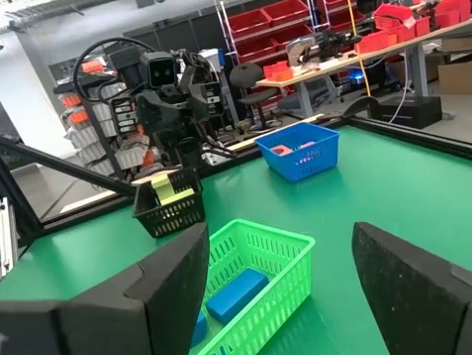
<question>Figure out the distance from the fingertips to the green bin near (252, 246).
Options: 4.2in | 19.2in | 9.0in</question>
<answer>9.0in</answer>
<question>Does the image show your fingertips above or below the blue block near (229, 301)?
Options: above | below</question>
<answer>above</answer>
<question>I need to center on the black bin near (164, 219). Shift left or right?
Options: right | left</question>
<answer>left</answer>
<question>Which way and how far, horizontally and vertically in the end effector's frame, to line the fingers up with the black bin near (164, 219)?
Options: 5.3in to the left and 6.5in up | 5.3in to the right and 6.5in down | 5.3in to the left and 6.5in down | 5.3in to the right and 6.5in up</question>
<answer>5.3in to the left and 6.5in down</answer>
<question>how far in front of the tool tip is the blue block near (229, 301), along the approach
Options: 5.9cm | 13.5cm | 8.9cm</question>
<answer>13.5cm</answer>
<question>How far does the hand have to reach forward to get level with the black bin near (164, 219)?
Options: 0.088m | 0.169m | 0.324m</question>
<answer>0.324m</answer>
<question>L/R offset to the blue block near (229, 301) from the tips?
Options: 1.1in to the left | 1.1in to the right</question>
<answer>1.1in to the left</answer>
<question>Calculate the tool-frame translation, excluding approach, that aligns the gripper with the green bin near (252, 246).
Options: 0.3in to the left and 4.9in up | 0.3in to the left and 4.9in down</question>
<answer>0.3in to the left and 4.9in down</answer>
